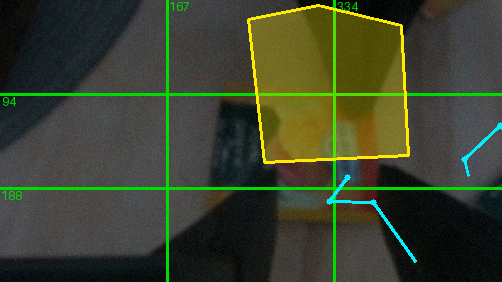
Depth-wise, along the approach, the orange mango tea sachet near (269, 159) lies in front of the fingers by 45 mm.
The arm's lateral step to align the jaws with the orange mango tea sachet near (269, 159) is 21 mm left.
